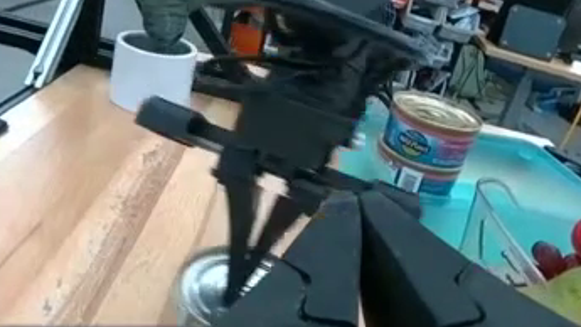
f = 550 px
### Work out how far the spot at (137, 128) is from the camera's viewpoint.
58.6 cm

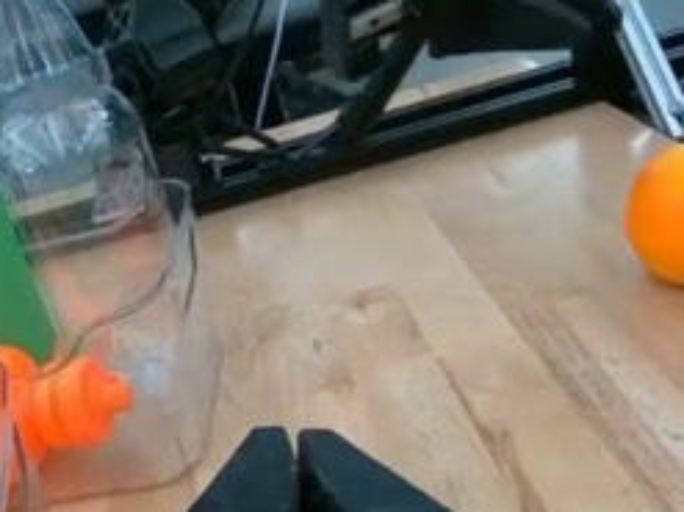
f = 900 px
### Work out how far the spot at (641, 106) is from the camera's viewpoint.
74.9 cm

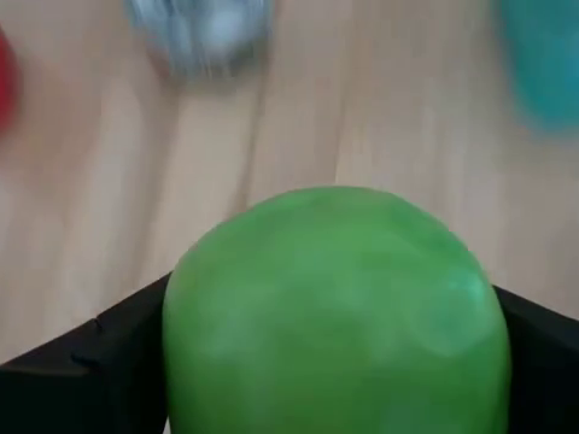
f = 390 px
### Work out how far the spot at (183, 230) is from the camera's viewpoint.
20.5 cm

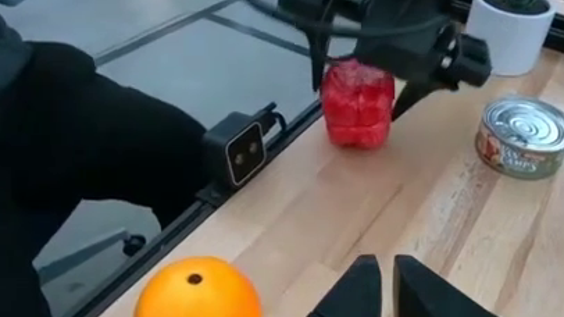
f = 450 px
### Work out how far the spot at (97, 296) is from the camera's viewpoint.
31.4 cm

